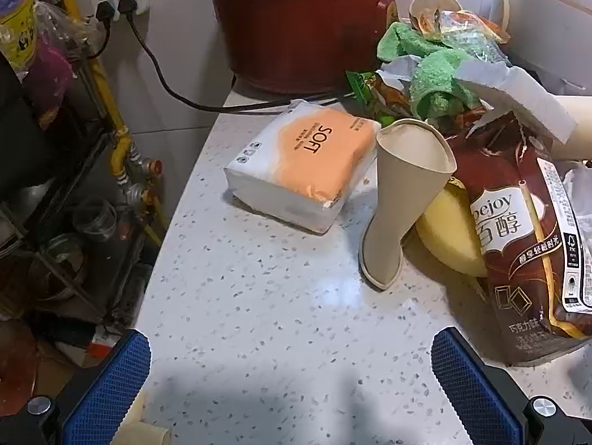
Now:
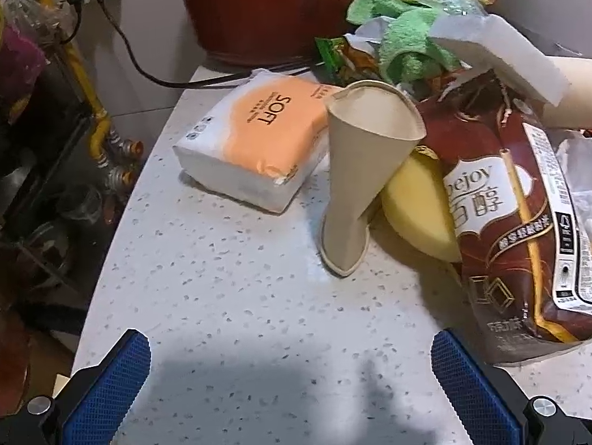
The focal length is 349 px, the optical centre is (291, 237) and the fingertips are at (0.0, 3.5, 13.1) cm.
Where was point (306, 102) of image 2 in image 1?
[346, 133]
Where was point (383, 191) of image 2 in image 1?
[421, 216]
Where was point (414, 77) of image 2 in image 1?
[440, 114]
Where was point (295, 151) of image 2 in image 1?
[339, 178]
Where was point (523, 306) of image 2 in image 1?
[539, 308]
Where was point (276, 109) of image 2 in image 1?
[319, 139]
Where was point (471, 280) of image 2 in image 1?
[496, 290]
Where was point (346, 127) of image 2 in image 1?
[395, 160]
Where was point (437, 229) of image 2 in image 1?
[465, 248]
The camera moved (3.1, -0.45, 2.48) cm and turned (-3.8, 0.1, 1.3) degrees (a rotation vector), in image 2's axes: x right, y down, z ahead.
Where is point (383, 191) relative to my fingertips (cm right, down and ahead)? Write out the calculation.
Match in image 1: (421, 216)
Lens distortion: too large to triangulate
Depth by eye ≈ 19.2 cm
Right of the camera ≈ 5.2 cm
Down from the camera ≈ -2.6 cm
Offset = (right, down, depth) − fingertips = (5.2, -2.6, 19.2) − (0.0, 3.5, 13.1) = (5.2, -6.1, 6.1) cm
Between the fingers? no
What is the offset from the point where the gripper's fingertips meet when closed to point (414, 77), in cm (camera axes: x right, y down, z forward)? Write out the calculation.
Match in image 1: (440, 114)
Lens distortion: too large to triangulate
Depth by eye ≈ 22.7 cm
Right of the camera ≈ 9.1 cm
Down from the camera ≈ -11.8 cm
Offset = (right, down, depth) − fingertips = (9.1, -11.8, 22.7) − (0.0, 3.5, 13.1) = (9.1, -15.3, 9.6) cm
Between the fingers? no
